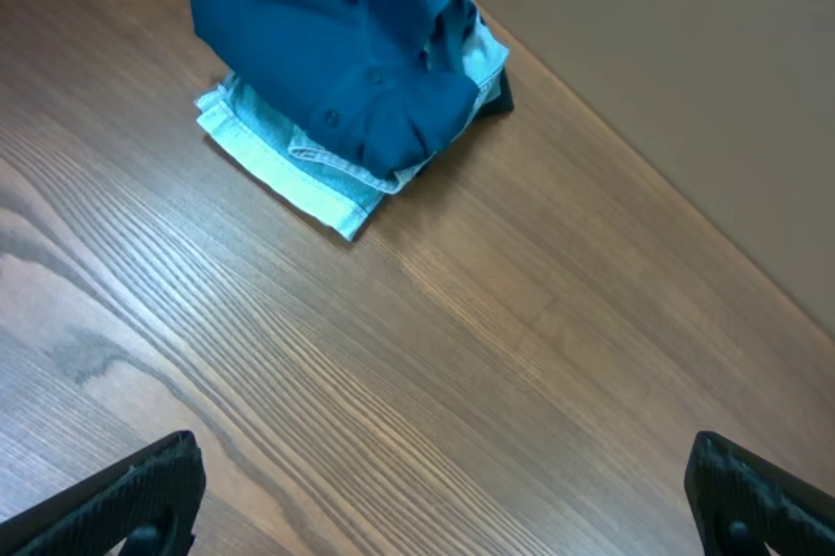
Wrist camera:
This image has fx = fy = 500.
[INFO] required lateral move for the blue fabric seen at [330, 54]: left
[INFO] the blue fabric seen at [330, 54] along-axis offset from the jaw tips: 42.2 centimeters
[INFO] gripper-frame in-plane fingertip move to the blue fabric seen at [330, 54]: 10.8 centimeters to the left, 5.6 centimeters up
